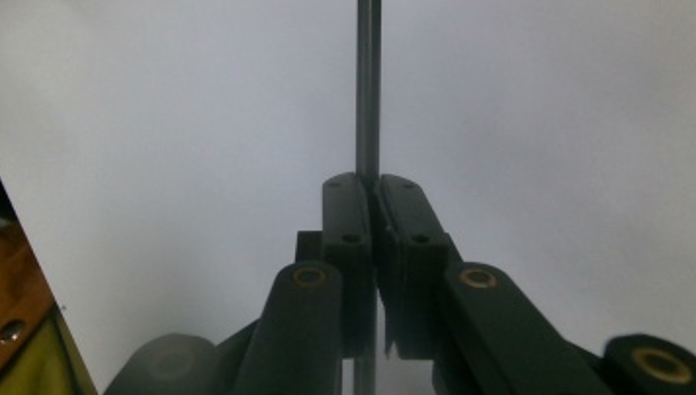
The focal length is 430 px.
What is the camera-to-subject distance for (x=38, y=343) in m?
0.249

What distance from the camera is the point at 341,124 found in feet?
0.615

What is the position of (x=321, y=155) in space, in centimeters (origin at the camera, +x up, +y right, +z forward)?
(1.9, -1.2, 18.6)

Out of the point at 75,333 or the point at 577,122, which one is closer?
the point at 577,122

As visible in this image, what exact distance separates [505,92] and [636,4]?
6.2 centimetres

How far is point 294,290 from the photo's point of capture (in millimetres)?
66

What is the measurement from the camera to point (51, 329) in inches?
10.09

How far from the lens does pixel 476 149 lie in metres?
0.173

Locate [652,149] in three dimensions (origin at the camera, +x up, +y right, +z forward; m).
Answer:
(0.018, 0.111, 0.159)

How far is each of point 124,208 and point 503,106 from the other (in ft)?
0.590

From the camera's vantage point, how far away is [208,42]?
0.213 meters

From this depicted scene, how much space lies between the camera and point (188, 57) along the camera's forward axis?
21.4cm

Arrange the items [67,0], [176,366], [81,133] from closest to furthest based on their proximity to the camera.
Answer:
[176,366], [81,133], [67,0]

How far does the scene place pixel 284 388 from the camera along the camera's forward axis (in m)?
0.048

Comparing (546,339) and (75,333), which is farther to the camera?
(75,333)

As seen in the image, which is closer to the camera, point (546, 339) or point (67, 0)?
point (546, 339)

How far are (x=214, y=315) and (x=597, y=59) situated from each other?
0.620ft

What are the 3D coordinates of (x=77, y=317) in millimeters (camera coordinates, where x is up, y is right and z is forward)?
(-56, -127, 195)

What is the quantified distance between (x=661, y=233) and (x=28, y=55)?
0.327 meters

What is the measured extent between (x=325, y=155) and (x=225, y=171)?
1.89 inches

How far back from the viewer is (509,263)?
0.529ft

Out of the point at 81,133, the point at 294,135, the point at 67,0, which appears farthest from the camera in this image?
the point at 67,0

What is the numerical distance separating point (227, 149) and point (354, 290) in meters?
0.141
